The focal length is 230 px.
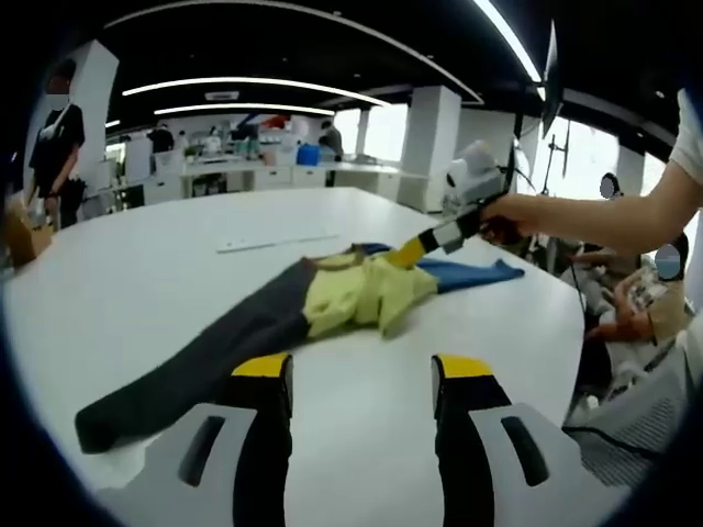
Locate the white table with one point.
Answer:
(132, 264)

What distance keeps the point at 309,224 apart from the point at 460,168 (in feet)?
1.433

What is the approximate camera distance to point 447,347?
0.867 ft

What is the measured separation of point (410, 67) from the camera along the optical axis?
3.148 meters

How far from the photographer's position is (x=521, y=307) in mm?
361

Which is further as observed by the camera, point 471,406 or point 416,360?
point 416,360

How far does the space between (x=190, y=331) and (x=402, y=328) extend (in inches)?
10.78

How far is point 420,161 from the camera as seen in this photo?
13.419 feet

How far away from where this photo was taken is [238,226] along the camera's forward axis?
0.544m

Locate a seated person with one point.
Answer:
(626, 307)

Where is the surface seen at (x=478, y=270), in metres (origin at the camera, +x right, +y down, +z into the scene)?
(0.260, 0.026, 0.472)

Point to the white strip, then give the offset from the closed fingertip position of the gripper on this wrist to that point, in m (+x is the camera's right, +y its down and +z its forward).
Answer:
[275,238], offset (-0.191, -0.096, 0.375)

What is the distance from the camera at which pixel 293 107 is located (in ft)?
17.488

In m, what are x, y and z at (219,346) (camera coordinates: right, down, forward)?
(-0.156, 0.096, 0.209)

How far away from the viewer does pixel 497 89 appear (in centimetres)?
288.2

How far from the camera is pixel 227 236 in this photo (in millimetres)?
481

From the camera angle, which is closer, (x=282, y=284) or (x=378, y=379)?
(x=378, y=379)

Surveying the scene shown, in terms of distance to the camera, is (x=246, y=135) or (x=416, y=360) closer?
(x=416, y=360)

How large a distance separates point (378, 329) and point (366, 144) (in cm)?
610.4

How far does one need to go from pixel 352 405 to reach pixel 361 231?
1.592 feet
